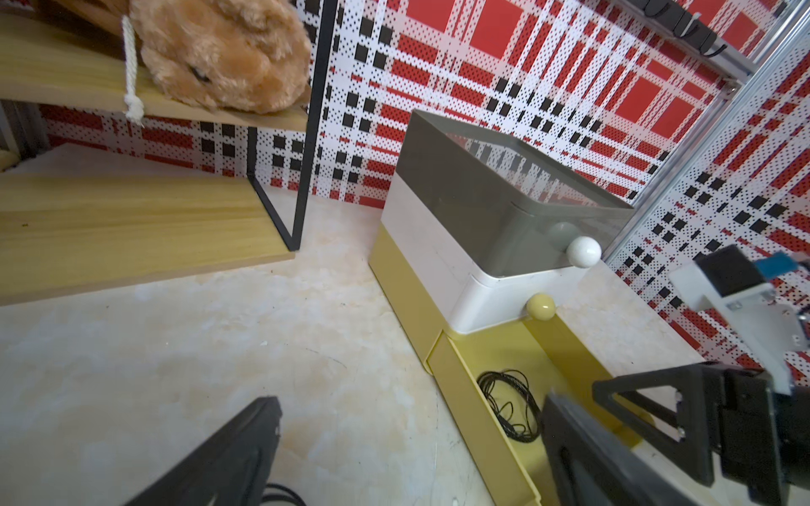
I need to move sideways to line up with the tan plush toy at (223, 51), and the move is 5.2 in to the left.
The gripper's remaining advance to be level with the tan plush toy at (223, 51) is 7.0 in.
The white knob at (583, 251) lies roughly 9.2 in from the fingertips.
The yellow knob at (541, 308) lies to the gripper's right.
In the camera picture, the jaws need to travel toward the tan plush toy at (223, 51) by going up.
Depth-wise, along the approach, the yellow knob at (541, 308) lies in front of the fingers by 7.1 in.
